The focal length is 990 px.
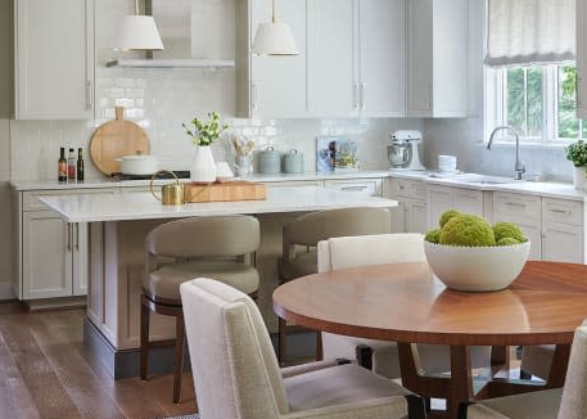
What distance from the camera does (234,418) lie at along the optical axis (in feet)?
8.61

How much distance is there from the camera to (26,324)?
6192mm

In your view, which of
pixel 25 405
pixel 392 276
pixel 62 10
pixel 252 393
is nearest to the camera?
pixel 252 393

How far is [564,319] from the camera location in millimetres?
2600

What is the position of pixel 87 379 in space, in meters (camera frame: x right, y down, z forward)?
(-0.98, 0.81, 4.82)

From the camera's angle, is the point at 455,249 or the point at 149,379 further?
the point at 149,379

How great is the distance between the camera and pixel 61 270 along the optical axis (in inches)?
263

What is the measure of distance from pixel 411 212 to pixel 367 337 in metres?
4.58

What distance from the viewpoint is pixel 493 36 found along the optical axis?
22.7 feet

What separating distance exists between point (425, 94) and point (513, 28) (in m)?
0.92

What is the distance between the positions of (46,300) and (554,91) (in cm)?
364

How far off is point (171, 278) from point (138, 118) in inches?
116

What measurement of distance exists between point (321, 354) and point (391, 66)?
12.8 feet

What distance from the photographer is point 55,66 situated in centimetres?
671

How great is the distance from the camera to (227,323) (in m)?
2.53

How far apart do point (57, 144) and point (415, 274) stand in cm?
427

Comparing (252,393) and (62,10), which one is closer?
(252,393)

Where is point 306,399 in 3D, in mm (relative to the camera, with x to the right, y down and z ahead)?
(38, 537, 2821)

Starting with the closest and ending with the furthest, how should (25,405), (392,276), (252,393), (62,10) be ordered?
(252,393), (392,276), (25,405), (62,10)

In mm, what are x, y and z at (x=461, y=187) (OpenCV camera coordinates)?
(1083, -144, 6283)

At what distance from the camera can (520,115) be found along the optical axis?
6.80 m

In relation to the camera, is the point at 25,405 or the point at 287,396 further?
the point at 25,405

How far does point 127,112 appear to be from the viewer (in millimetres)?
7173
